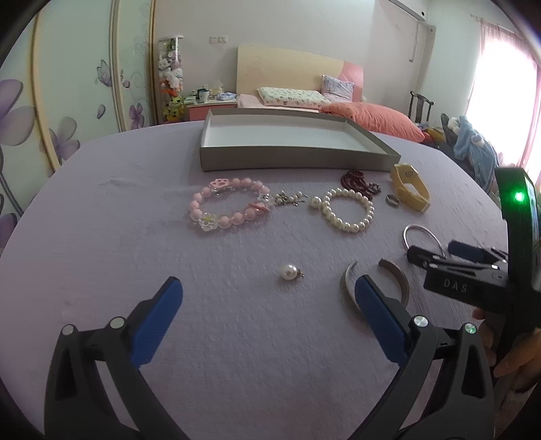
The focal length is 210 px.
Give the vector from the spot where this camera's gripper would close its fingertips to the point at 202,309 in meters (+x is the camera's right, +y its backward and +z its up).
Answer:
(-0.047, -0.001, -0.028)

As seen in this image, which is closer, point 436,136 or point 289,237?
point 289,237

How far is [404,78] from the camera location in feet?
6.439

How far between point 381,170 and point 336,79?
7.073 ft

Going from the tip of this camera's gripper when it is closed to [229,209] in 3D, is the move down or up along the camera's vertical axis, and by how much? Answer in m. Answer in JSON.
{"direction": "up", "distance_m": 0.047}

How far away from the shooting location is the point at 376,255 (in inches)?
7.15

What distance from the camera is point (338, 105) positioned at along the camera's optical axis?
1.249 metres

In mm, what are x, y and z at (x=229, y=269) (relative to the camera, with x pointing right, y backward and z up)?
(-32, -159, -38)

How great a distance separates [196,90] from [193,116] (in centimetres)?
35.6

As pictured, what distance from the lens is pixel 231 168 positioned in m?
0.262

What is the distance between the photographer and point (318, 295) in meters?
0.148

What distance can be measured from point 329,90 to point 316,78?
0.192m

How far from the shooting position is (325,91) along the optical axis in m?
1.891

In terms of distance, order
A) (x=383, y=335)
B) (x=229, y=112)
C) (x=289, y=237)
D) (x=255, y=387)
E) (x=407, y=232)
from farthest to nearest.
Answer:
(x=229, y=112), (x=407, y=232), (x=289, y=237), (x=255, y=387), (x=383, y=335)

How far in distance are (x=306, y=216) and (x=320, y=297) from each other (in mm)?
89

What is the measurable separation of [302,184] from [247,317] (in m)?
0.176

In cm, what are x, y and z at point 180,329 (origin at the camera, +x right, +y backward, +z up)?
(-6.1, -11.8, -7.4)

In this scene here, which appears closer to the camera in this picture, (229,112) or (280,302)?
(280,302)

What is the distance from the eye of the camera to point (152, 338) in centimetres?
6.7

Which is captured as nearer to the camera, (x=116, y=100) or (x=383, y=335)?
(x=383, y=335)

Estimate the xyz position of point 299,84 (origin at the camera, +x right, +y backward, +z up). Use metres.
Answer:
(0.323, -1.878, 1.463)

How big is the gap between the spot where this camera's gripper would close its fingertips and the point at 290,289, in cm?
3.1

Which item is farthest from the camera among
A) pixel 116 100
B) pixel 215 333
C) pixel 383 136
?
pixel 116 100

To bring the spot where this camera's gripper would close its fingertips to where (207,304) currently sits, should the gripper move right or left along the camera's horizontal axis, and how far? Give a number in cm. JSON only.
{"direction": "left", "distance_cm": 4.4}

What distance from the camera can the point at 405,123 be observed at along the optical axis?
1.140m

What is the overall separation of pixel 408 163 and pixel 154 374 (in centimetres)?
52.9

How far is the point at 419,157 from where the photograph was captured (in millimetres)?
422
